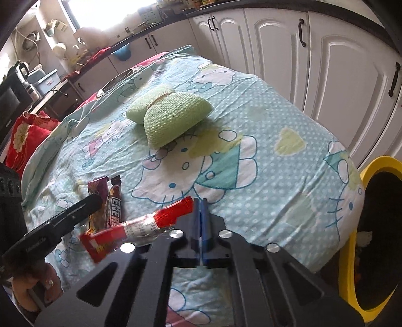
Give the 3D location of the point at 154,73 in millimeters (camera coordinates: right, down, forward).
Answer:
(-114, -231, 331)

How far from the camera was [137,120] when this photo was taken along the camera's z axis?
0.20m

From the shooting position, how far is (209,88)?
0.22 meters

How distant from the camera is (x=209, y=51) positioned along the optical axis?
1.13 metres

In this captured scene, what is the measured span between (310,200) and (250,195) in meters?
0.05

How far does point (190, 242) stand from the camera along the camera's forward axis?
0.08m

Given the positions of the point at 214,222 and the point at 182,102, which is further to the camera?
the point at 182,102

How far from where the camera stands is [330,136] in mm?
129

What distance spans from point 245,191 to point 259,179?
0.053 feet

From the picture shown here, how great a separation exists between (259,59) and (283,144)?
0.84m

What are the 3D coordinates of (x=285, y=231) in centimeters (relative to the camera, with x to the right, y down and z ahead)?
(6.3, 4.8, 9.3)

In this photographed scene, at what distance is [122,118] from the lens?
25.2cm

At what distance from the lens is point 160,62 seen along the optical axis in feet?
1.14

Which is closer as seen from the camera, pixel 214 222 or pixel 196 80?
pixel 214 222

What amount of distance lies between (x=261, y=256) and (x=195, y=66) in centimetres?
34.5

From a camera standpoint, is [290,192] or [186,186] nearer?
[290,192]

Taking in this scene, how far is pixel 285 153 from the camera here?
0.13m

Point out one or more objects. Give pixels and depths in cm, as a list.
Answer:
- brown wrapper [113,205]: 14.1 cm
